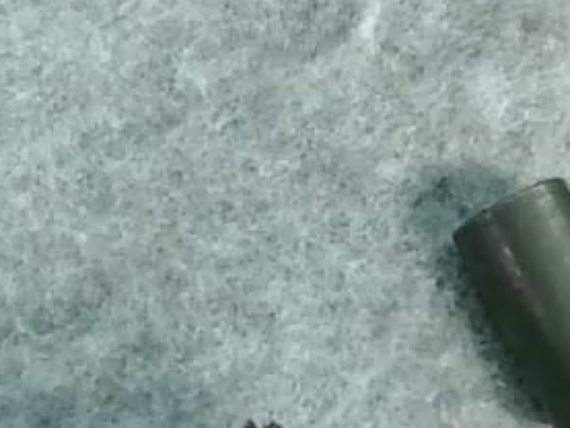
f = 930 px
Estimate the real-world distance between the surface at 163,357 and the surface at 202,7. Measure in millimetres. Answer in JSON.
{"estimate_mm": 55}
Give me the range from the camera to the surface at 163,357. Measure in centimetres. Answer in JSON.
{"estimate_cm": 14.0}
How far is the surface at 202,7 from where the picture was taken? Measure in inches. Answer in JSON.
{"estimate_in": 5.9}
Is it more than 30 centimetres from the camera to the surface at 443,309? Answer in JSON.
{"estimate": false}
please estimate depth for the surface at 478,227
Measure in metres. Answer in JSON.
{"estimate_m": 0.128}
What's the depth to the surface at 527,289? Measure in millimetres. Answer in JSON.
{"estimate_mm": 125}
